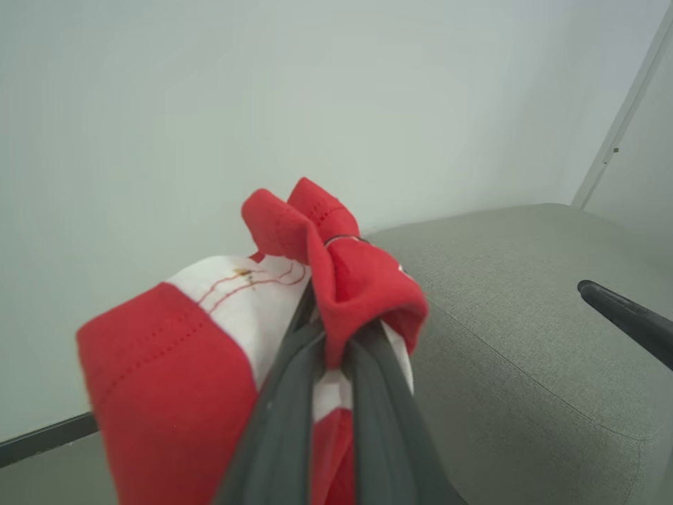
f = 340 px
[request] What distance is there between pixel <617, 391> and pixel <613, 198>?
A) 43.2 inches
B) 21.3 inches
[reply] A)
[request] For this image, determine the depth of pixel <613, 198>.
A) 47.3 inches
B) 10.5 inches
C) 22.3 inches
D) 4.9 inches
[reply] A)
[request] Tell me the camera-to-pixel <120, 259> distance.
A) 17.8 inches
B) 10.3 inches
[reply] A)
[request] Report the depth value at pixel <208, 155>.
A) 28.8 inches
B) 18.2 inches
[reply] B)
